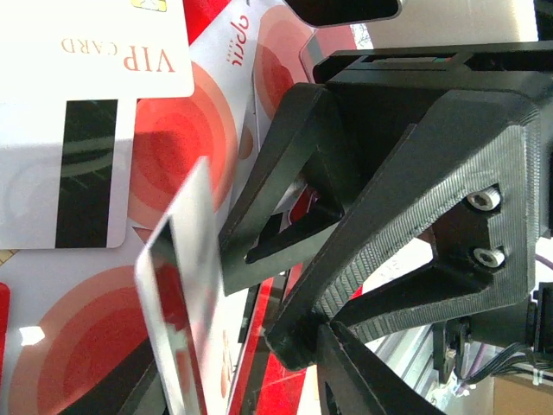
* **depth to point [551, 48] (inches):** 3.7
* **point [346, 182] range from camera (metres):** 0.147
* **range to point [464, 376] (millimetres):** 416
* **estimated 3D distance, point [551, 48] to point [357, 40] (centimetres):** 12.9
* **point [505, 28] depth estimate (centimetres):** 10.7
